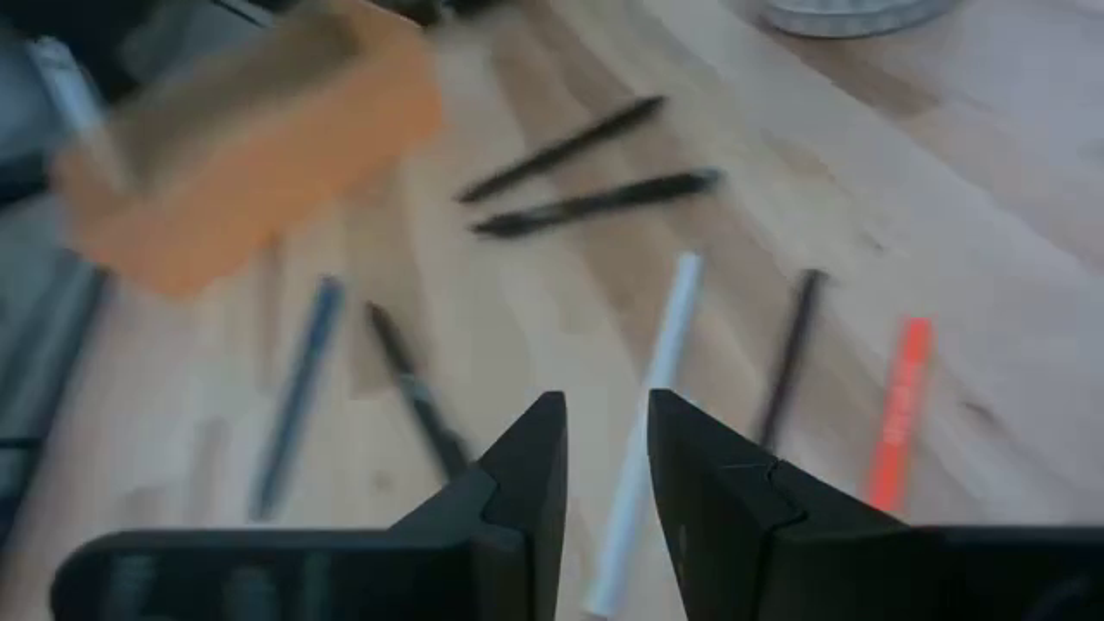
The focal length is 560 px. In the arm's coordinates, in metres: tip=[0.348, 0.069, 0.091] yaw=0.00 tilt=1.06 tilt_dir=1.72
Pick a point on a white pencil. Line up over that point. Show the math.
White pencil: pixel (623, 525)
Where the gripper would land: (664, 562)
Error right in the picture: about -0.013 m
Error up in the picture: about 0.014 m
Picture right, in the arm's axes = (cos(yaw), sin(yaw)) = (cos(0.00), sin(0.00)) = (1.000, 0.000)
Picture up, in the arm's axes = (-sin(yaw), cos(yaw)) = (0.000, 1.000)
Move = error right * picture right + error up * picture up = -0.013 * (1.000, 0.000) + 0.014 * (0.000, 1.000) = (-0.013, 0.014) m
New position = tip + move = (0.348, 0.069) + (-0.013, 0.014) = (0.335, 0.083) m
Length of the move = sqrt((-0.013)^2 + 0.014^2) = 0.019 m
Lined up before moving (within 0.02 m)? 0.019 < 0.02, so yes
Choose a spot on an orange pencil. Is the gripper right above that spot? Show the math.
Orange pencil: pixel (909, 364)
Where the gripper would land: (664, 562)
Error right in the picture: about 0.099 m
Error up in the picture: about 0.062 m
Picture right, in the arm's axes = (cos(yaw), sin(yaw)) = (cos(0.00), sin(0.00)) = (1.000, 0.000)
Picture up, in the arm's axes = (-sin(yaw), cos(yaw)) = (0.000, 1.000)
Move = error right * picture right + error up * picture up = 0.099 * (1.000, 0.000) + 0.062 * (0.000, 1.000) = (0.099, 0.062) m
New position = tip + move = (0.348, 0.069) + (0.099, 0.062) = (0.447, 0.131) m
Length of the move = sqrt(0.099^2 + 0.062^2) = 0.117 m
Lined up (within 0.02 m)? 0.117 >= 0.02, so no
